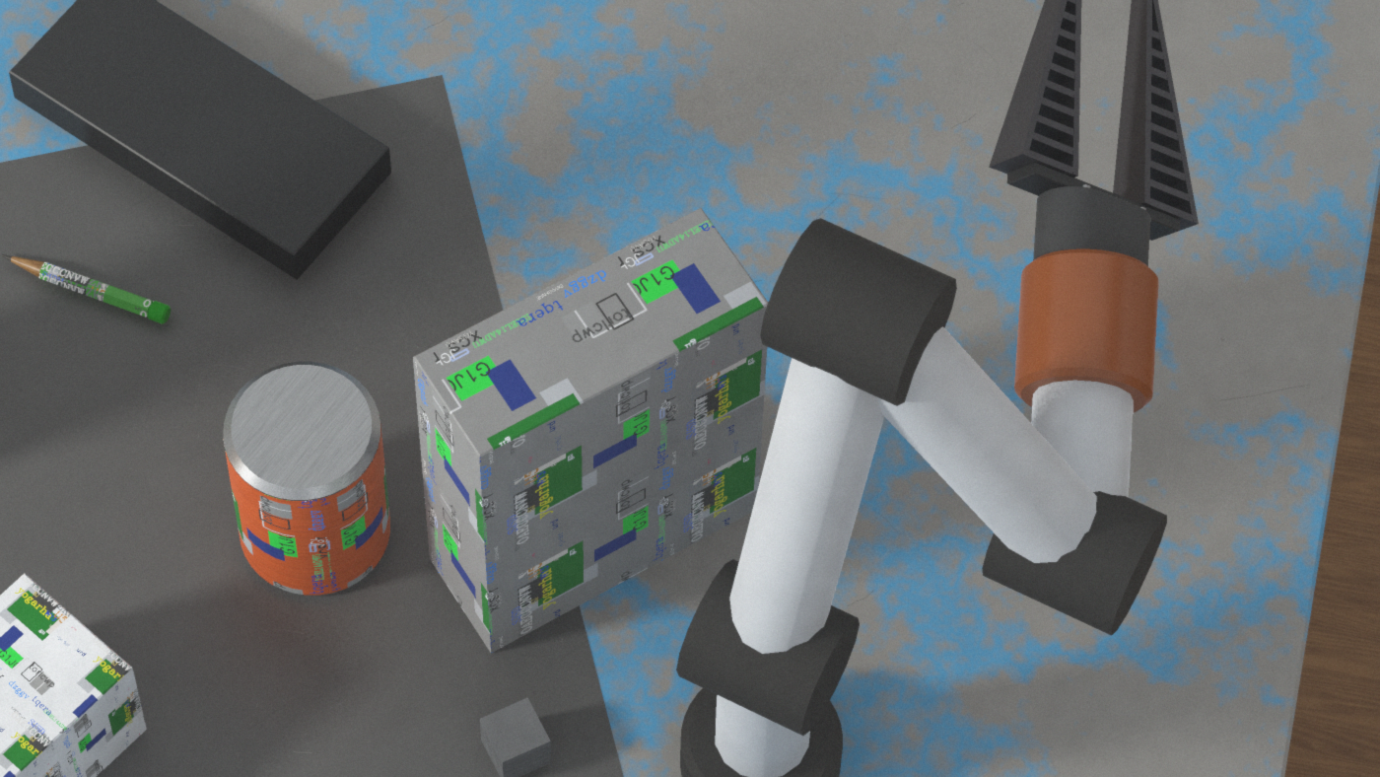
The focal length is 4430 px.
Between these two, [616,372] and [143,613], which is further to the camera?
[143,613]

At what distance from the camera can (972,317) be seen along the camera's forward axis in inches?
88.22

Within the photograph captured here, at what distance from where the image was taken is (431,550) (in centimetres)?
215.8

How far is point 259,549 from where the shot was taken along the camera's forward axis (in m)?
2.131

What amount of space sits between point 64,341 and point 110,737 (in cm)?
23.3

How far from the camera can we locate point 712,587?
1.987 meters

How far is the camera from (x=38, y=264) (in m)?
2.237

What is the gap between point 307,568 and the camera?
2130 mm

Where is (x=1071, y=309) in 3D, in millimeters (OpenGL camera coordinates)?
(170, 35, -1977)

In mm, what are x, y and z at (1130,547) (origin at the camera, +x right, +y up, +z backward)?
(192, -70, -1938)

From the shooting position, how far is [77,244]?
7.394ft

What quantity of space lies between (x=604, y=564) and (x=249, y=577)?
17.6cm

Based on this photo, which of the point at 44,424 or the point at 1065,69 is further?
the point at 44,424

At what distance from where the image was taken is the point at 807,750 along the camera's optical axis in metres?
2.087

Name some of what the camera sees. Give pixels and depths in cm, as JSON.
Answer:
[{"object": "block", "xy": [516, 740], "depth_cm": 209.8}, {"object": "pencil", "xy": [95, 289], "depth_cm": 223.0}]

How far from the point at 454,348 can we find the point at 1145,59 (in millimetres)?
351

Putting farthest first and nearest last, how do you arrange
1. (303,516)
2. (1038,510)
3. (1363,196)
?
(1363,196) > (303,516) > (1038,510)

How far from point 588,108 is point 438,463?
0.312 m
